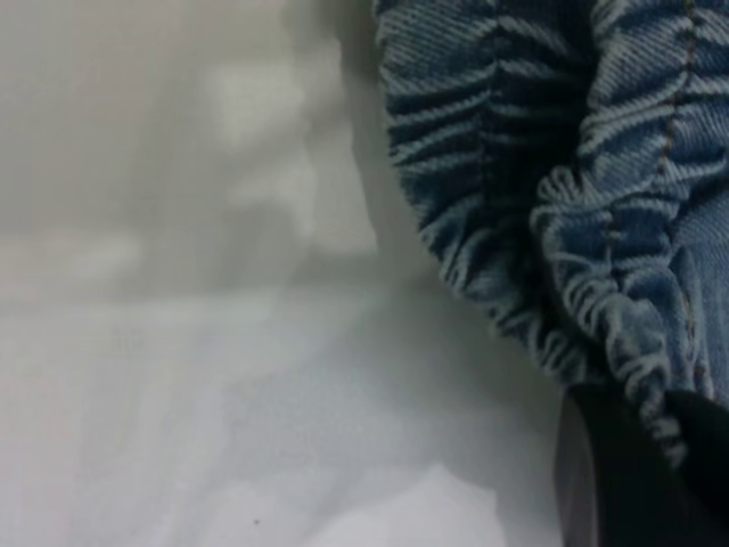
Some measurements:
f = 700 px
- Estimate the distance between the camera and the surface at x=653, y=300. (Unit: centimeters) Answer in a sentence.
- The camera's distance to the surface at x=653, y=300 comes out to 12.5 cm.
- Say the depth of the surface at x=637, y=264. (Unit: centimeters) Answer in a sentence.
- Measured from the camera, the surface at x=637, y=264 is 12.5 cm away.
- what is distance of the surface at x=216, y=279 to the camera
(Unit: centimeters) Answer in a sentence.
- From the lens, the surface at x=216, y=279 is about 15.5 cm away.
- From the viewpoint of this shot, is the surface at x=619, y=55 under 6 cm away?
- No.
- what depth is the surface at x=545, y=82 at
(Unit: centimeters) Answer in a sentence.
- The camera is separated from the surface at x=545, y=82 by 12.7 cm.
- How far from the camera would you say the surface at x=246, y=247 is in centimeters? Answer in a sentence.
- From where the picture was taken, the surface at x=246, y=247 is about 15.5 cm away.
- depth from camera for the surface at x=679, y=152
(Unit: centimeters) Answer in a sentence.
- The surface at x=679, y=152 appears at a camera distance of 12.2 cm.
